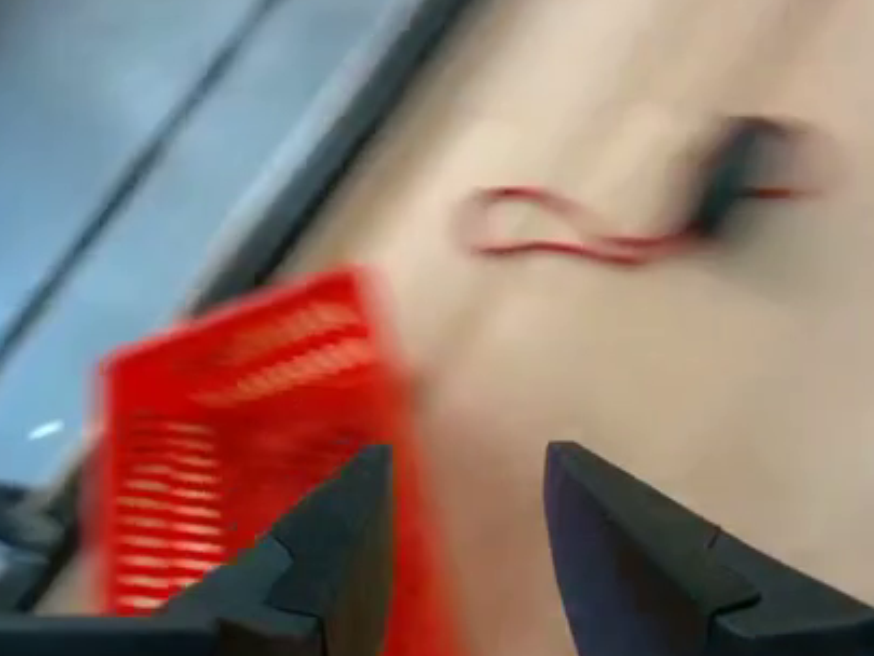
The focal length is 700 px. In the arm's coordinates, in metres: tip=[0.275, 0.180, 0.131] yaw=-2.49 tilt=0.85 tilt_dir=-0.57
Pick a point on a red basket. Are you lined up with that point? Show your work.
Red basket: pixel (249, 400)
Going straight down, the gripper lands at: (606, 580)
Error right in the picture ≈ -0.131 m
Error up in the picture ≈ 0.074 m
Picture right, in the arm's axes = (cos(yaw), sin(yaw)) = (cos(-2.49), sin(-2.49)) = (-0.795, -0.606)
Picture up, in the arm's axes = (-sin(yaw), cos(yaw)) = (0.606, -0.795)
Move = error right × picture right + error up × picture up = -0.131 × (-0.795, -0.606) + 0.074 × (0.606, -0.795) = (0.149, 0.021) m
Goal = tip + move = (0.275, 0.180) + (0.149, 0.021) = (0.424, 0.201) m
Distance to move = √(0.149² + 0.021²) = 0.150 m
Lined up (within 0.02 m)? 0.150 ≥ 0.02, so no
